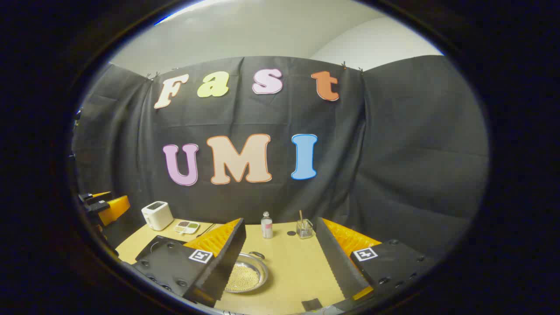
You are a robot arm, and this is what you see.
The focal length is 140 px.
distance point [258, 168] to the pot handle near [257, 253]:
53.4 centimeters
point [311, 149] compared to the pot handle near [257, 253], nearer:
the pot handle near [257, 253]
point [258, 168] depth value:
81.6 centimeters
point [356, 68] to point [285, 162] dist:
114.9 centimeters
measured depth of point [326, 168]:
85.8 centimeters
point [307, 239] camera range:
66.7 centimeters
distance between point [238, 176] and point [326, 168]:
54.5 centimeters
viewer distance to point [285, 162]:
83.7 centimeters
